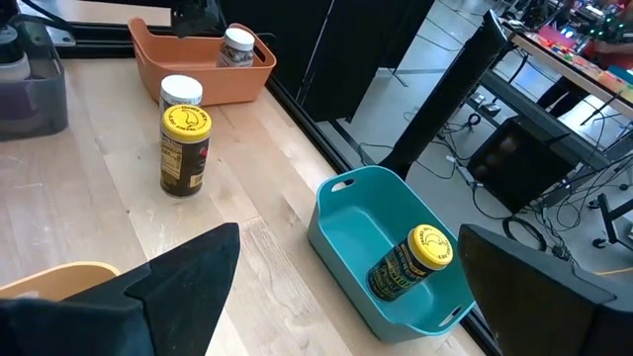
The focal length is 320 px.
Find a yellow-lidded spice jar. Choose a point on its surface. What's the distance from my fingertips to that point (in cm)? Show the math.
Where the fingertips would meet: pixel (349, 234), depth: about 10.9 cm
Yellow-lidded spice jar: pixel (185, 124), depth: about 33.0 cm
Ahead = object depth - fingertip depth = 33.0 - 10.9 = 22.1 cm
Right of the fingertips: about -14.9 cm
Down from the fingertips: about -7.6 cm
Total distance = sqrt(ahead^2 + right^2 + down^2) = sqrt(22.1^2 + (-14.9)^2 + (-7.6)^2) = 27.7 cm
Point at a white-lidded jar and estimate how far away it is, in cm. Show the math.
Position in the image: (235, 48)
Edges: (234, 67), (238, 27)
Apparent size = sqrt((238 - 234)^2 + (67 - 27)^2) = 40 px
Real size: about 5.9 cm
Depth = focal length * real size / apparent size = 320 * 5.9 / 40 = 47.2 cm
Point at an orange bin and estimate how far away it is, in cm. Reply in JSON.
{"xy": [170, 54], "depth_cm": 54.0}
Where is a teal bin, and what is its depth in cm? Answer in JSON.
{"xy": [370, 209], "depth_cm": 47.4}
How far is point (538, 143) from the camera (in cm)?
199.0
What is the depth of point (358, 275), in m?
0.41
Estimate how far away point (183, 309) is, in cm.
7.2
